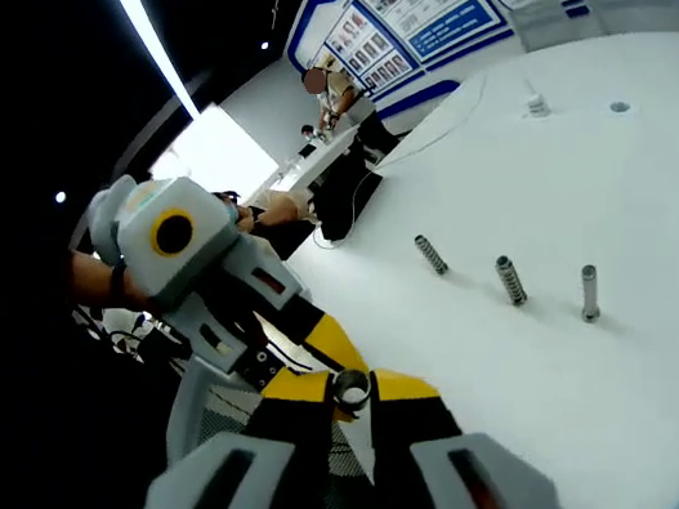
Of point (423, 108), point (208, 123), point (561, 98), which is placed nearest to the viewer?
point (561, 98)

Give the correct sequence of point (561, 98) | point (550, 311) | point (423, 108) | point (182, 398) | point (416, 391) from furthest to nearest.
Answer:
point (423, 108) > point (561, 98) > point (182, 398) > point (550, 311) > point (416, 391)

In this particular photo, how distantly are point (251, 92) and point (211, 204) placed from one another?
4753 mm

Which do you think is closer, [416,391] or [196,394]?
[416,391]

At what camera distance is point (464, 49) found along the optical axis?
1.720 metres

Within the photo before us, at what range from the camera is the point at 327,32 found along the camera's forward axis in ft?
8.627

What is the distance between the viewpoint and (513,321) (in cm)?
20.3

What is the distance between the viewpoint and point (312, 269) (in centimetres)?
61.3

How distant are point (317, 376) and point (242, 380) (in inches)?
2.44

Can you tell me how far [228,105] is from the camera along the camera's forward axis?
3.741 metres

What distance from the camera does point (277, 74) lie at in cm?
384.7

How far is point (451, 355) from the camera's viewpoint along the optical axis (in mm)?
229

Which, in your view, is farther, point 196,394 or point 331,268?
point 331,268

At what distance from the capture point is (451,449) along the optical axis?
4.8 cm

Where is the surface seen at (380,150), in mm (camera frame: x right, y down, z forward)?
(379, -973, 2381)

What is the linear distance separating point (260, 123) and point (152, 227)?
14.985ft

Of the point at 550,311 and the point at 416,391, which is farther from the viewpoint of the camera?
the point at 550,311

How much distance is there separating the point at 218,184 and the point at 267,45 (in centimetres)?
245.6

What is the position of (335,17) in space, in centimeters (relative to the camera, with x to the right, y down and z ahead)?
(-9.0, -279.4, 230.0)

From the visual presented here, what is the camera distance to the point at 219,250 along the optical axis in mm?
165

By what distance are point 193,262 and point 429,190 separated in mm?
435

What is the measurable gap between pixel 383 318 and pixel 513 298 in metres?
0.168

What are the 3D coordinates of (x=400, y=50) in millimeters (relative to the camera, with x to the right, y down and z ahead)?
(624, -2181, 2259)
